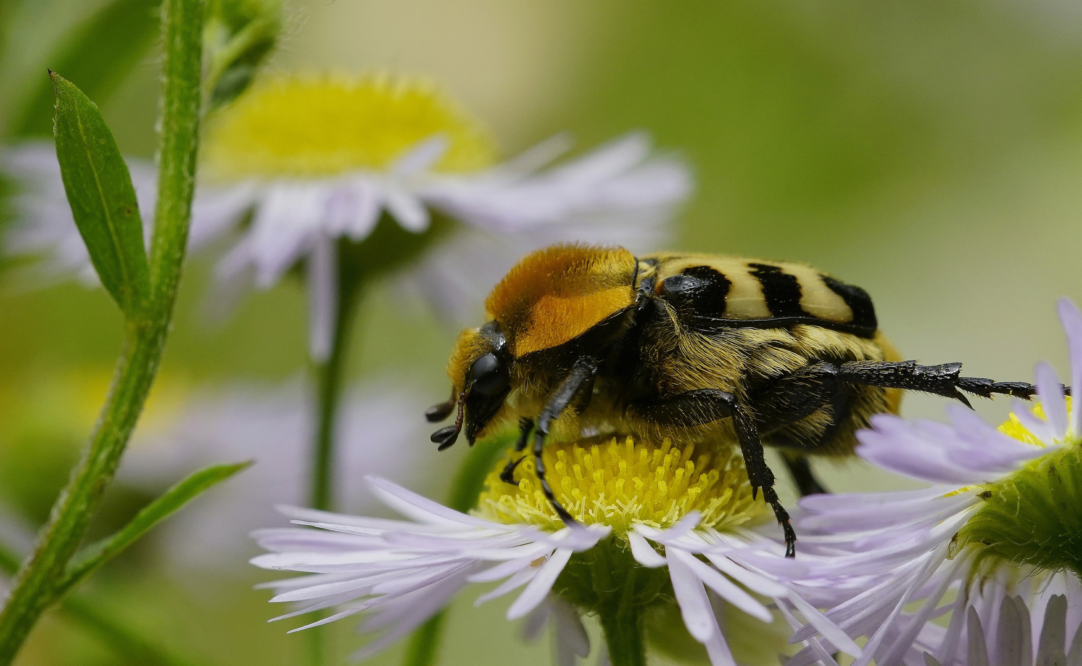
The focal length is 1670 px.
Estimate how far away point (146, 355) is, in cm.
3.5
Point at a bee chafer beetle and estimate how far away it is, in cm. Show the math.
Position in the image: (686, 358)
Edges: (457, 349), (1032, 388)
Size in the image = √((1032 − 457)² + (388 − 349)²) = 576 px
True size ≈ 1.3 cm
Depth = focal length × true size / size in the image = 1670 × 1.3 / 576 = 3.8 cm
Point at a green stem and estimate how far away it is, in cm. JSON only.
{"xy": [331, 394], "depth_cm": 4.9}
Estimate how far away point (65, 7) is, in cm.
5.2
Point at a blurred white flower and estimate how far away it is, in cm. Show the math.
Position in the image: (276, 460)
Edges: (123, 481), (423, 420)
Size in the image = √((423 − 123)² + (481 − 420)²) = 306 px
True size ≈ 1.3 cm
Depth = focal length × true size / size in the image = 1670 × 1.3 / 306 = 7.1 cm
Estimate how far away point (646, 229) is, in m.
0.063
